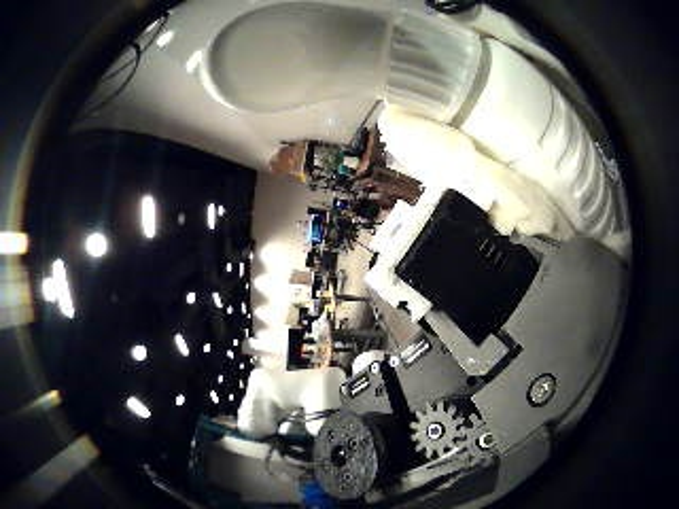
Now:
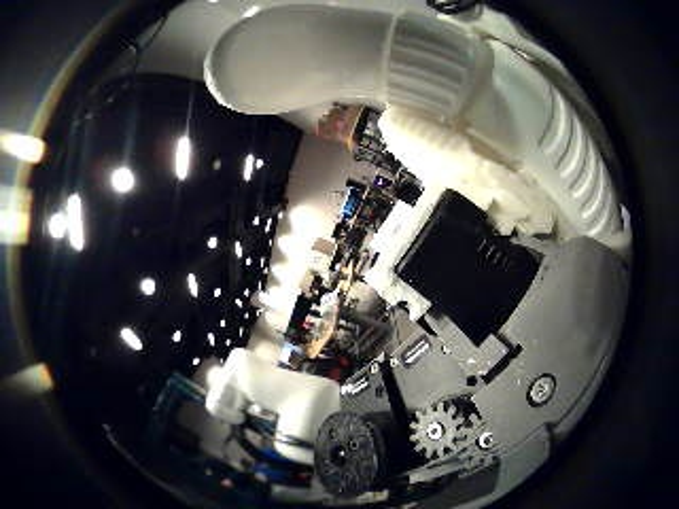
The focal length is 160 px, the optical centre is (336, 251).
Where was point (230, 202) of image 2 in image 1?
[199, 254]
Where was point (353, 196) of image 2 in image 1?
[316, 222]
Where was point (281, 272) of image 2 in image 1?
[264, 314]
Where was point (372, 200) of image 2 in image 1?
[335, 222]
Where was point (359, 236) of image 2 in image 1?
[332, 259]
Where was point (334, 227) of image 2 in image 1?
[306, 257]
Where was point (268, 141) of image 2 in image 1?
[226, 187]
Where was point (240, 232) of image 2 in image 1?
[215, 281]
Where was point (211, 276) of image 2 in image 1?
[197, 331]
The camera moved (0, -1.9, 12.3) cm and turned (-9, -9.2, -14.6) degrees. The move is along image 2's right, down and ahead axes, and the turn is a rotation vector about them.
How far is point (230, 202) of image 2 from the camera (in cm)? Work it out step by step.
Same point in image 1: (199, 254)
Lens distortion: too large to triangulate
Depth ≈ 363.9 cm
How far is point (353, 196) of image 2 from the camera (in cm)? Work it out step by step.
Same point in image 1: (316, 222)
Lens distortion: small
With the camera's turn undone = (316, 222) rotated by (9, 9.2, 14.6) degrees = (353, 194)
Shift in y = 194 - 196 = -2 px, too small to triangulate
Depth ≈ 463.9 cm
